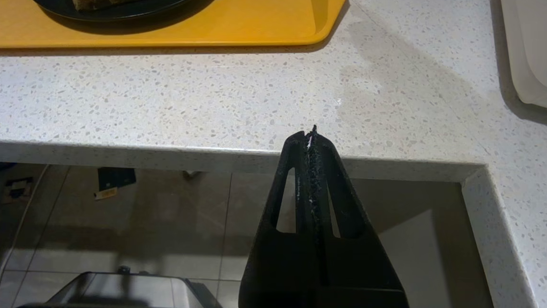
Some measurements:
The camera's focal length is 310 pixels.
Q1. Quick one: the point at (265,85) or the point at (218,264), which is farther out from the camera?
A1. the point at (218,264)

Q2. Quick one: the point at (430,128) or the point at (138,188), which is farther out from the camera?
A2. the point at (138,188)

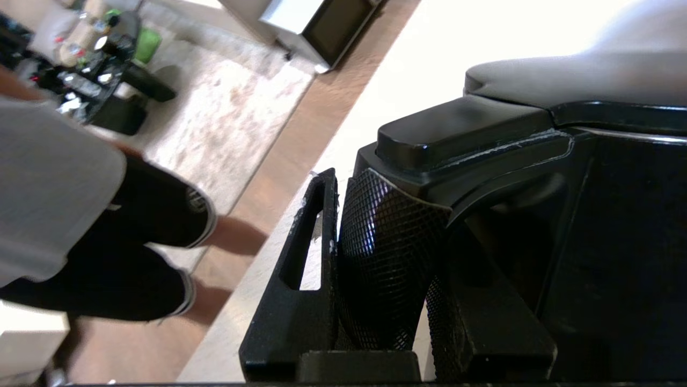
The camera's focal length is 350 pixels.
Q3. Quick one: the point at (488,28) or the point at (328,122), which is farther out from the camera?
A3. the point at (328,122)

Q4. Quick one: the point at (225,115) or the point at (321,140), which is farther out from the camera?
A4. the point at (225,115)

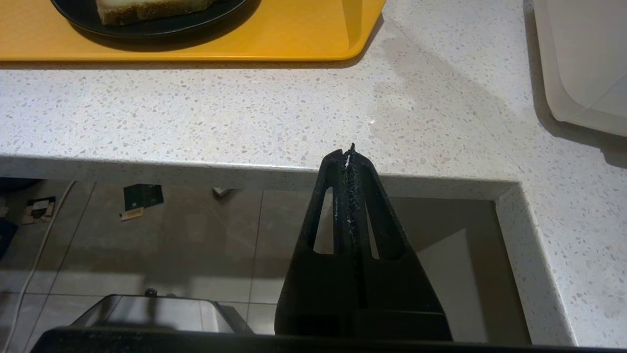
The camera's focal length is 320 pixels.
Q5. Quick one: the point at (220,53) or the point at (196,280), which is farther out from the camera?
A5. the point at (196,280)

